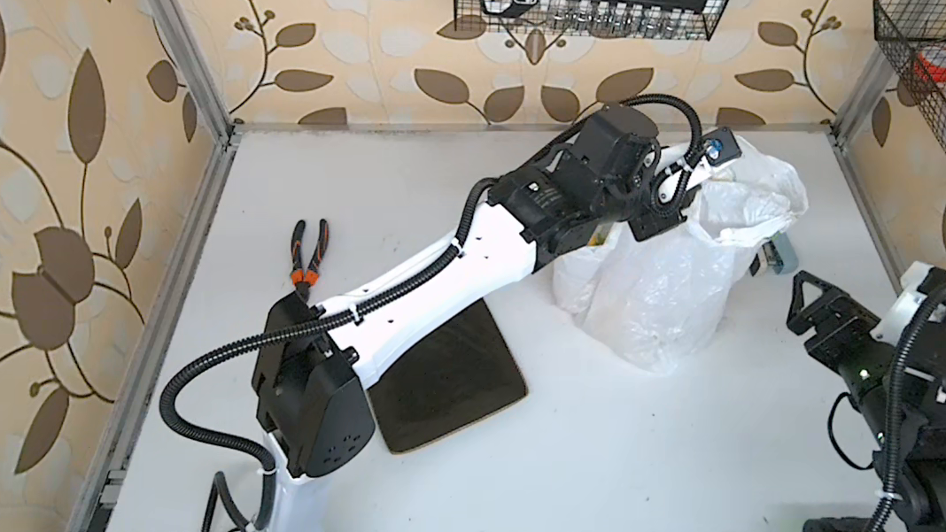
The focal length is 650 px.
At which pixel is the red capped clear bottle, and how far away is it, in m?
(936, 63), 0.895 m
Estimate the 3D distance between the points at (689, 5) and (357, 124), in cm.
66.3
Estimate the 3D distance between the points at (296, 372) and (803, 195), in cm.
62.5
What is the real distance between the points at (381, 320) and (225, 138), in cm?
91.0
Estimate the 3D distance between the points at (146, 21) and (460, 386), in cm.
75.5
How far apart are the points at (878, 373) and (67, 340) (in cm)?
93.9
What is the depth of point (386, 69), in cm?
117.1
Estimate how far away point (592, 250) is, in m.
0.783
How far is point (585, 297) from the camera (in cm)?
93.1
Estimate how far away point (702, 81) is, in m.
1.191
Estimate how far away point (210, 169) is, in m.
1.245
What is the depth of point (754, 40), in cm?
111.4
